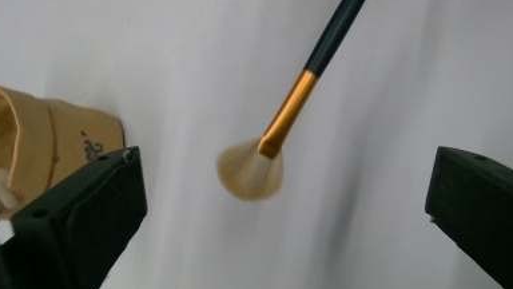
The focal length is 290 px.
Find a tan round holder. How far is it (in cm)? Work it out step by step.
Position in the image: (66, 133)
Opposite edges: (14, 147), (121, 131)
Size in pixels = sqrt((121 - 14)**2 + (147 - 131)**2) = 108 px
True size ~ 7.0 cm
Distance = focal length * true size / size in pixels = 290 * 7.0 / 108 = 18.8 cm
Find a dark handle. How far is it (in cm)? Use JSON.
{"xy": [333, 39], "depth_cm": 10.6}
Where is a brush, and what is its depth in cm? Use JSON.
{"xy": [250, 161], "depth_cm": 11.3}
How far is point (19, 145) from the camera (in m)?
0.15
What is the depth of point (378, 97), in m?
0.17
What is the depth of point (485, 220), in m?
0.07
